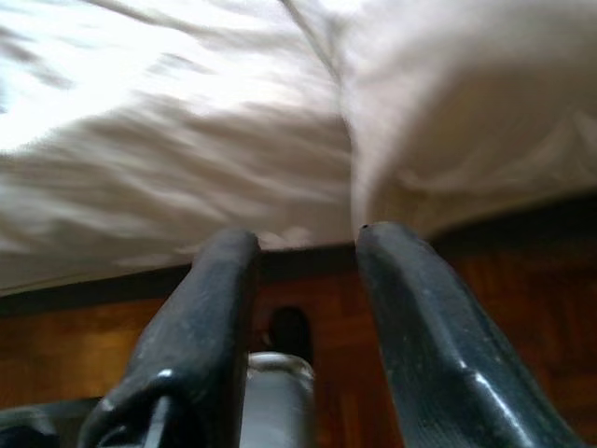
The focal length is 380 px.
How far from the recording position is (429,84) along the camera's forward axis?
154 mm

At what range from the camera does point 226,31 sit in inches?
9.86

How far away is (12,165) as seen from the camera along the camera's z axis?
250 millimetres

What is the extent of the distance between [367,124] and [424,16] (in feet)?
0.176

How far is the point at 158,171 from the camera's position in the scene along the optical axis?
0.260 meters

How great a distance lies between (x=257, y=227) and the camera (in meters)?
0.297

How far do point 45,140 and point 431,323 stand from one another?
0.276 meters

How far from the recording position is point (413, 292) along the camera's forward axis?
67 mm

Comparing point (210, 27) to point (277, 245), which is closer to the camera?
point (210, 27)

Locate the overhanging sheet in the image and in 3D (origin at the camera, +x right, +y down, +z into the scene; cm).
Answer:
[186,169], at (-8.0, -3.5, 26.1)

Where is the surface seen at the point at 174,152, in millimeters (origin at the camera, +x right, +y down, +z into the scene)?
(-86, -46, 255)

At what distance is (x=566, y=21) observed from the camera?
0.475 ft

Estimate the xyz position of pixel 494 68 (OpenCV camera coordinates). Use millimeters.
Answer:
(82, -64, 158)

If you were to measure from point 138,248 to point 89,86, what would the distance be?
0.125m

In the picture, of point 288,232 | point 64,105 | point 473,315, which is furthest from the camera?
point 288,232

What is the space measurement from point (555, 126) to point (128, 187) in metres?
0.261

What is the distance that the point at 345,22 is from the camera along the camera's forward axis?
0.199 meters

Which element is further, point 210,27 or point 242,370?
point 210,27
